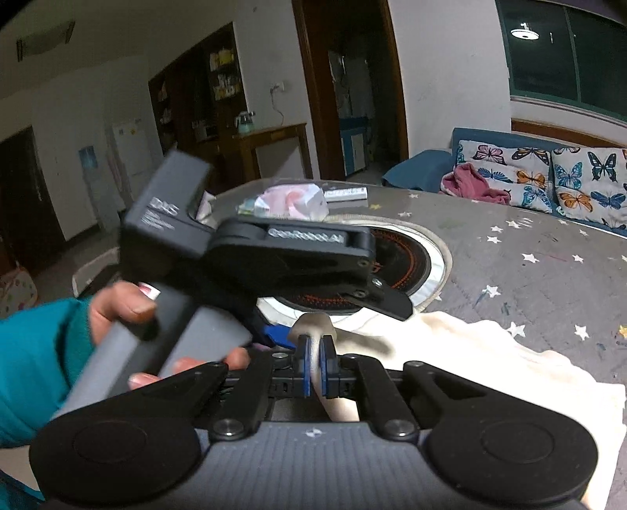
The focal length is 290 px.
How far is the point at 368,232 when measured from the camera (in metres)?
0.134

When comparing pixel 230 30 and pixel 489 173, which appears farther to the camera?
pixel 230 30

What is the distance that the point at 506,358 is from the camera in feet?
0.627

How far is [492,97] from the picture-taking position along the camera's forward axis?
1379mm

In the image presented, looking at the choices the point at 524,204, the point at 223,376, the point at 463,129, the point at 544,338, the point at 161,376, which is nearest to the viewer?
the point at 223,376

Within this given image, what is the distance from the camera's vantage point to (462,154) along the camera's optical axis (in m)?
1.526

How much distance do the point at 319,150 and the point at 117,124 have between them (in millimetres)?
2985

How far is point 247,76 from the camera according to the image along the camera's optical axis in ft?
7.914

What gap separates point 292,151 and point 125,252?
270.8cm

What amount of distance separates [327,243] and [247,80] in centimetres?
307.9

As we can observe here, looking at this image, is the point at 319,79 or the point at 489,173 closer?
the point at 489,173

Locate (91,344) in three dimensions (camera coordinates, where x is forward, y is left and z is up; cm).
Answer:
(13.3, 13.4, -4.4)

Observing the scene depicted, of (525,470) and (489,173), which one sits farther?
(489,173)

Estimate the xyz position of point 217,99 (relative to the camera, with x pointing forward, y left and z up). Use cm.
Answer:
(287.8, 114.2, 203.9)

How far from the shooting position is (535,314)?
0.248 metres

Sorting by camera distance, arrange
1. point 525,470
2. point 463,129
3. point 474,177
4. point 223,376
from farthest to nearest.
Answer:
point 463,129
point 474,177
point 223,376
point 525,470

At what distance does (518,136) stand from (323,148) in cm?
164.0

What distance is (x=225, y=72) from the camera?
8.765 ft

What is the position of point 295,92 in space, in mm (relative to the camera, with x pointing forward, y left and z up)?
(2250, 162, 1599)

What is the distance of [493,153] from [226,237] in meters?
1.803

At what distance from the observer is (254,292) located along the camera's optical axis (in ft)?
0.522

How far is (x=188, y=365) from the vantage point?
12.7 centimetres

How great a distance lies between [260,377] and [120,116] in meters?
4.775
